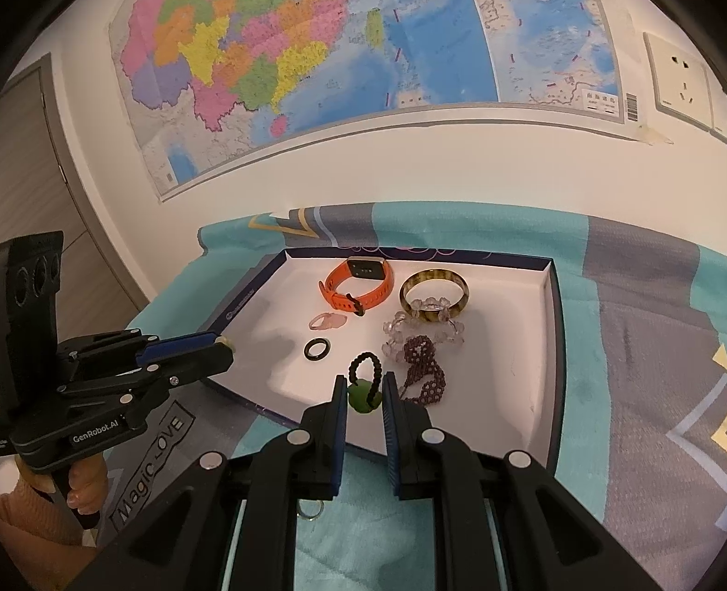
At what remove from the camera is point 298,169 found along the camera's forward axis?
0.368 m

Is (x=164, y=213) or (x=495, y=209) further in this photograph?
(x=164, y=213)

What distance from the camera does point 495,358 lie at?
0.607 feet

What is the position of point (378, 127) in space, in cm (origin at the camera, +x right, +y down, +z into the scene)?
(1.7, -19.2, 28.3)

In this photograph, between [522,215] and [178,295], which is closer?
[522,215]

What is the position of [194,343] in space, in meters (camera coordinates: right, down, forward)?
(-0.106, 0.029, 0.154)

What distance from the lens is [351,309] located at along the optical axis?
0.257 m

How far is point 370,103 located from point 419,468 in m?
0.329

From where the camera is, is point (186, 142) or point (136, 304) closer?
point (186, 142)

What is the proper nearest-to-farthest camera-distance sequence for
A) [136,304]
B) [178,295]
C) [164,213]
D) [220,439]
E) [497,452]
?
1. [497,452]
2. [220,439]
3. [178,295]
4. [164,213]
5. [136,304]

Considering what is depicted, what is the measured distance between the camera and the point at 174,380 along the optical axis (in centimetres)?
12.0

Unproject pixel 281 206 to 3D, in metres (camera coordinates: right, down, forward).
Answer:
(-0.132, -0.144, 0.429)

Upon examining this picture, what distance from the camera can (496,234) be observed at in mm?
277

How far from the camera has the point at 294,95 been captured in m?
0.289

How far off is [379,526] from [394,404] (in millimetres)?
93

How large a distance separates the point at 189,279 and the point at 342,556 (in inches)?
19.50

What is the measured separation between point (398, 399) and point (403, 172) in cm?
28.1

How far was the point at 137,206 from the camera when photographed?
695 millimetres

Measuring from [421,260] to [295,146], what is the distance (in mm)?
239

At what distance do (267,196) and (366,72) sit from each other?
259 mm

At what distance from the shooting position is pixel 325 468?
0.068m

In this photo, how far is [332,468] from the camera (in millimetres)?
68

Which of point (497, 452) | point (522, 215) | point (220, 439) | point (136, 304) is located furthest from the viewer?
point (136, 304)
